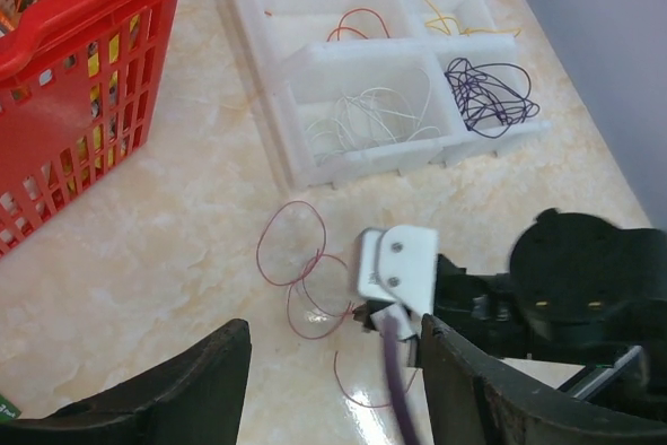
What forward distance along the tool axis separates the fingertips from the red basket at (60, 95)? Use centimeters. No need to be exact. 16 centimeters
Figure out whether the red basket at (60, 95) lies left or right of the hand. Left
